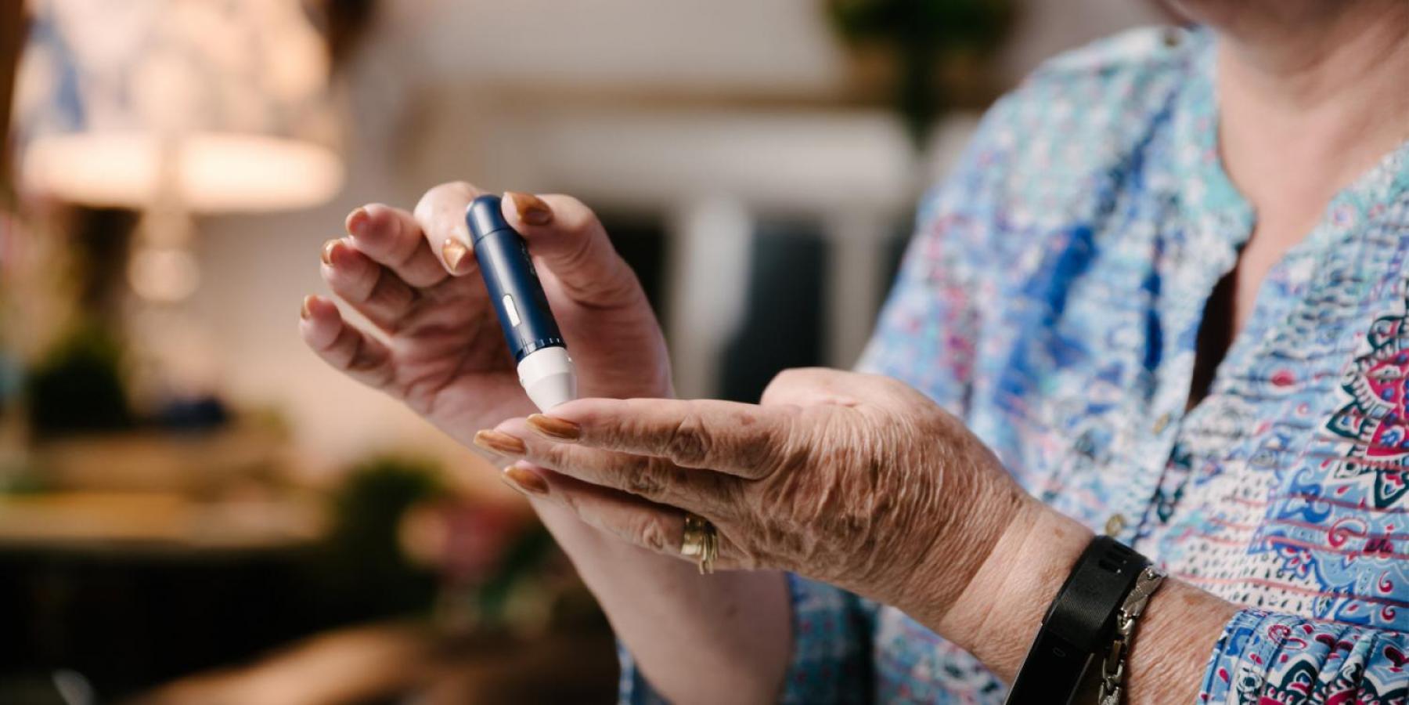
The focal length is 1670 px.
* **the point at (339, 265) camera distance:** 60.3 centimeters.
* **the blue lancet pen seen at (521, 305) camera range:** 58.3 centimeters.
* **estimated depth of the point at (886, 406):** 58.3 centimeters.
* **measured depth of the point at (1342, 132):** 67.1 centimeters.
